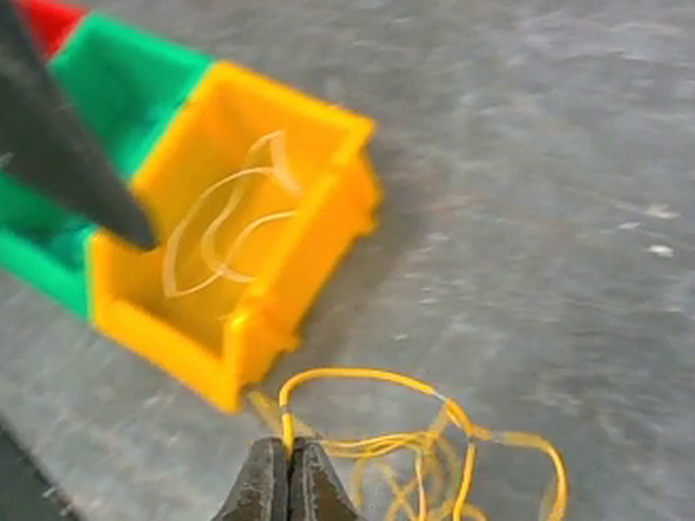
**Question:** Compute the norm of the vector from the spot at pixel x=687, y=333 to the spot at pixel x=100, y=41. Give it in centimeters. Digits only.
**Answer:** 42.2

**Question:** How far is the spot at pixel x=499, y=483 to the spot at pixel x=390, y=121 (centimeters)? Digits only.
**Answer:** 25.3

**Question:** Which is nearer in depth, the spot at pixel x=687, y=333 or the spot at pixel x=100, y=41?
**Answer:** spot at pixel x=687, y=333

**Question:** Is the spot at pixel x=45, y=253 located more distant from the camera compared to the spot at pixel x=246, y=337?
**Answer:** Yep

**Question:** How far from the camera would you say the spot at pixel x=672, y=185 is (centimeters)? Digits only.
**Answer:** 49.8

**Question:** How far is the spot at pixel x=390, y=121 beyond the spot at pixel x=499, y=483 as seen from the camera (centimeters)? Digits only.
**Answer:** 12.5

